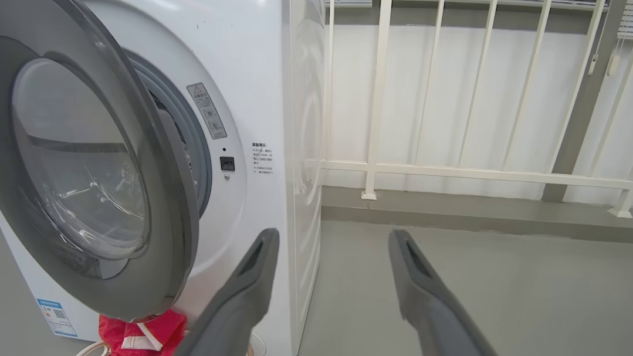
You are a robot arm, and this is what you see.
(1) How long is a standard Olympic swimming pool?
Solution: 50 metres
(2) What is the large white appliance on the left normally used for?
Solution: Washing clothes
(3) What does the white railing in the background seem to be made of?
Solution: Painted metal
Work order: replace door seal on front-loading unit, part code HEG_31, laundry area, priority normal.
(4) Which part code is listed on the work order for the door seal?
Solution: HEG_31
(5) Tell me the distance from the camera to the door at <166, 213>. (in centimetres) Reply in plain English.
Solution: Roughly 34 cm.
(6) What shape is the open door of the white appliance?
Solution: It is round.
